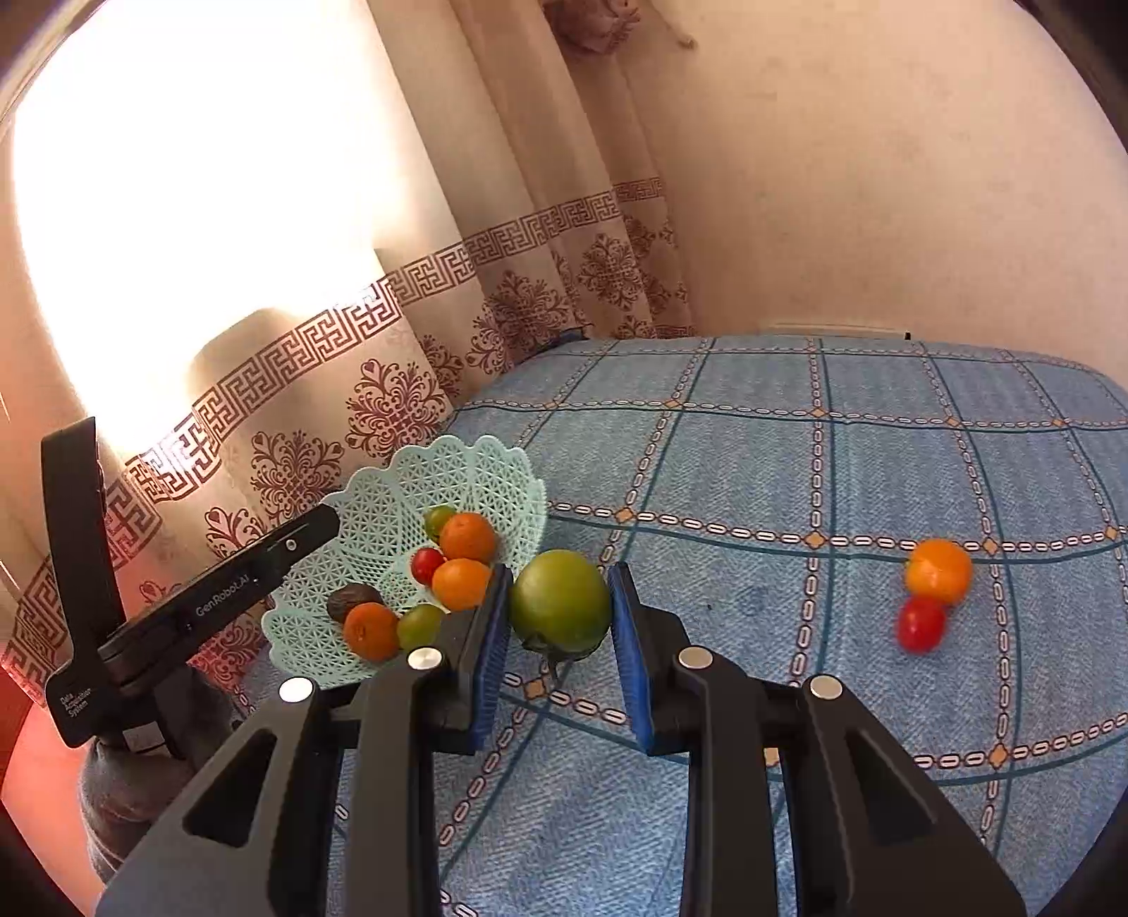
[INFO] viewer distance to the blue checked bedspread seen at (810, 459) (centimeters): 27.2
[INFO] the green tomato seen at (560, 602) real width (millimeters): 28
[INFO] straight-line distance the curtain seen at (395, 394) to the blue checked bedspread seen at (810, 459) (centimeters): 39.3
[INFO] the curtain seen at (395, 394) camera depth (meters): 0.434
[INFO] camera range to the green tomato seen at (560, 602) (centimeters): 10.4
